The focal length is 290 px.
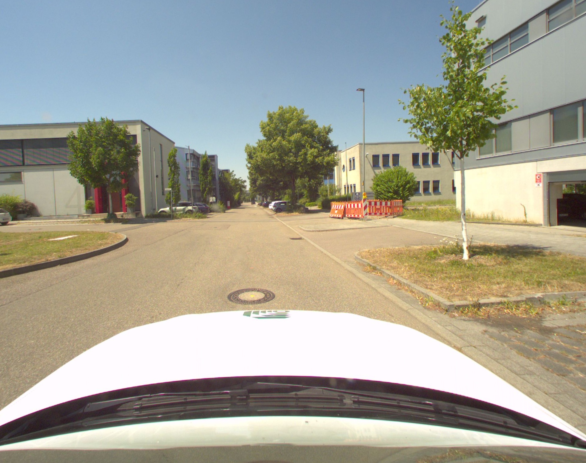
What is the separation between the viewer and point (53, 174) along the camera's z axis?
25.4 metres

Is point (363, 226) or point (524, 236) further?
point (363, 226)

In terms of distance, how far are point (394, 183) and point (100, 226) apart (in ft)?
75.1

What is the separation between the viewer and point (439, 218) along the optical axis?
1622cm

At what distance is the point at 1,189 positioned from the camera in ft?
81.7

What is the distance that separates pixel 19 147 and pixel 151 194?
42.9ft

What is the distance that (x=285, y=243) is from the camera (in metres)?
10.7

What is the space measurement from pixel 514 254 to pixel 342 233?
654cm

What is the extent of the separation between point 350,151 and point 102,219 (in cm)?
2981

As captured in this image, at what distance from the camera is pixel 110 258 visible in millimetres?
7787

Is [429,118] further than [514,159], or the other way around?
[514,159]

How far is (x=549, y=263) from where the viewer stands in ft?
19.9

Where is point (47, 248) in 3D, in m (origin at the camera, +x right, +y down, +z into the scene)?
(-7.73, 0.54, 8.30)

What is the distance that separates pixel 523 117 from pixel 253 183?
162 feet

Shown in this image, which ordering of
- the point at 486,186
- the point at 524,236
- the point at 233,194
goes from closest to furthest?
the point at 524,236, the point at 486,186, the point at 233,194

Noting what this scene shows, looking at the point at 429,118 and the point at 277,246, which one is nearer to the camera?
the point at 429,118

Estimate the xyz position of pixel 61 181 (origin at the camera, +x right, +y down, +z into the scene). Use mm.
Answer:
(-22908, -4775, 25687)

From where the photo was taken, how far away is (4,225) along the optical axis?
21619 mm

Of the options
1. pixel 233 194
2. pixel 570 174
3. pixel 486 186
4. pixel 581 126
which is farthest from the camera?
pixel 233 194

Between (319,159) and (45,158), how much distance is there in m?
27.2

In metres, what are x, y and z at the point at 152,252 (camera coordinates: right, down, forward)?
(-4.53, 0.66, 8.84)

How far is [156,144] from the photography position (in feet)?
101

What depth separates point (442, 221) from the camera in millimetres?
14815
